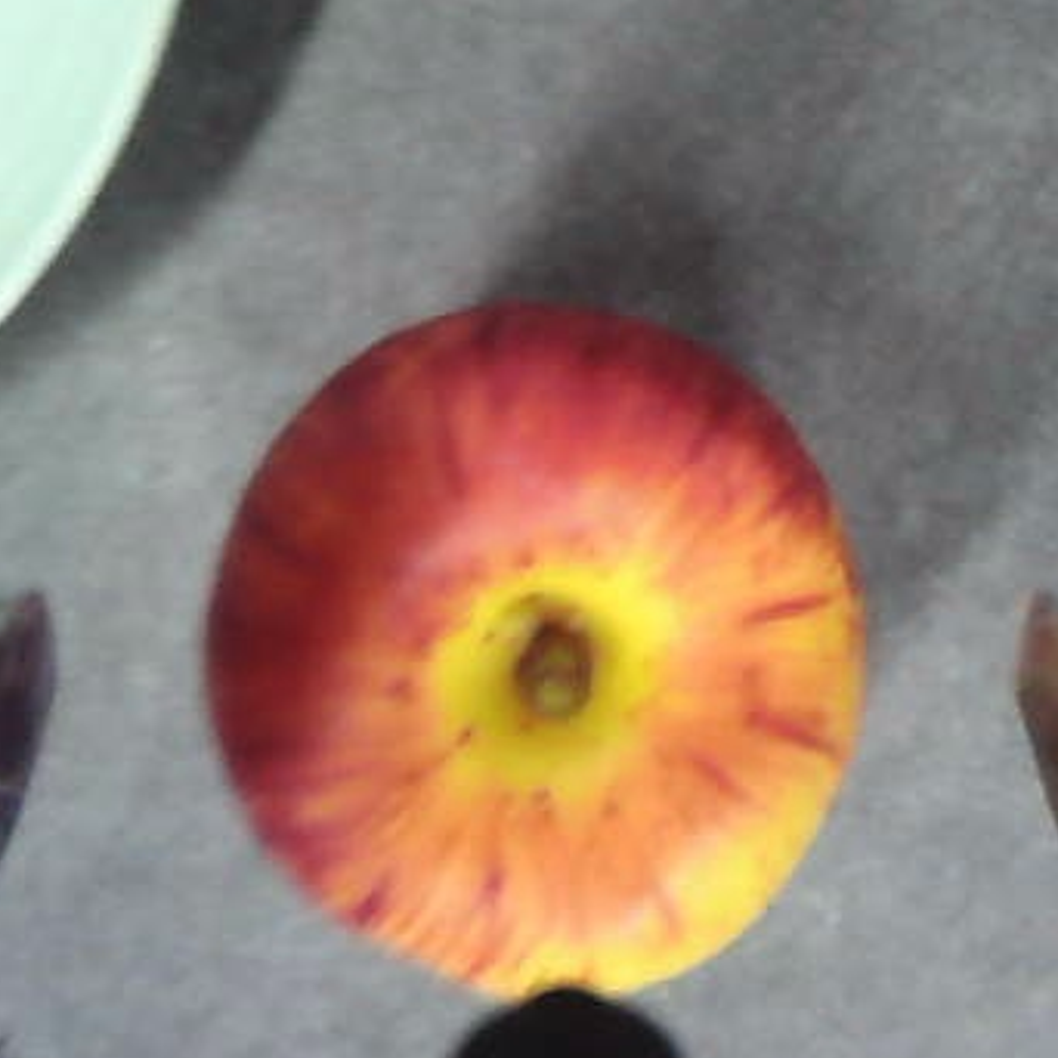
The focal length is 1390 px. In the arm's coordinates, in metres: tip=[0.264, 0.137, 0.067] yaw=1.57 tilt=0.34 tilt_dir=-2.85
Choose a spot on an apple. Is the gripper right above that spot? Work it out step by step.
Apple: pixel (536, 651)
Spot straight below the gripper: (543, 629)
Offset right in the picture ≈ 0.000 m
Offset up in the picture ≈ -0.002 m
Picture right, in the arm's axes = (cos(yaw), sin(yaw)) = (cos(1.57), sin(1.57)) = (0.001, 1.000)
Picture up, in the arm's axes = (-sin(yaw), cos(yaw)) = (-1.000, 0.001)
Move = offset right · picture right + offset up · picture up = 0.000 · (0.001, 1.000) + (-0.002) · (-1.000, 0.001) = (0.002, 0.000) m
Target = tip + move = (0.264, 0.137) + (0.002, 0.000) = (0.266, 0.137) m
Length of the move = √(0.002² + 0.000²) = 0.002 m
Lined up (within 0.02 m)? 0.002 < 0.02, so yes
